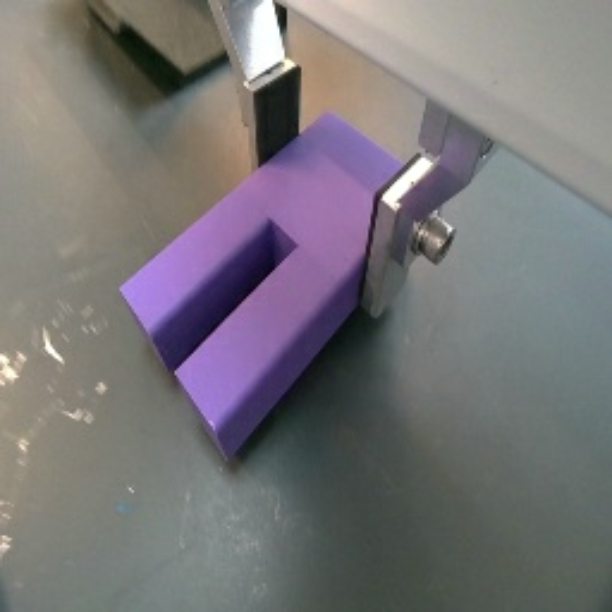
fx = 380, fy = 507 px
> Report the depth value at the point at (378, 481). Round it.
0.12 m
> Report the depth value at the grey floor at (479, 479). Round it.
0.12 m
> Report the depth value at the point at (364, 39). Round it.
0.07 m
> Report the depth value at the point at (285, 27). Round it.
0.24 m
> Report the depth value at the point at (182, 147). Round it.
0.19 m
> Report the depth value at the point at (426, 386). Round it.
0.14 m
